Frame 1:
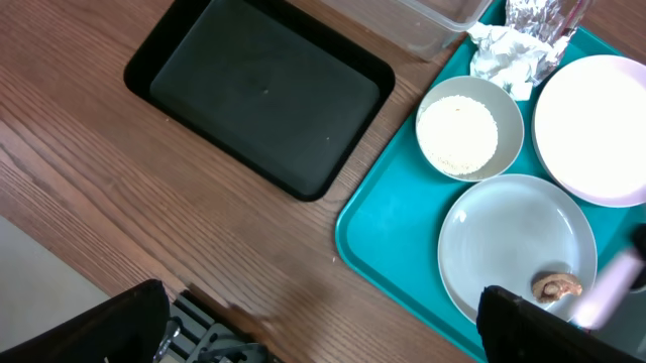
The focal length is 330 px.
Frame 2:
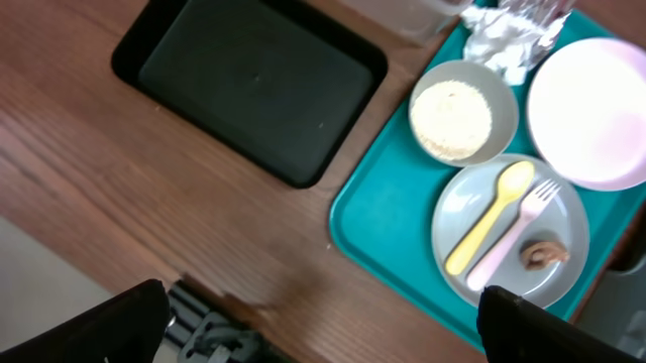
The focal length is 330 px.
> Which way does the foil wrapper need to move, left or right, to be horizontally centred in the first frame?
left
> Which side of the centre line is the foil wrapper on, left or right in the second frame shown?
right
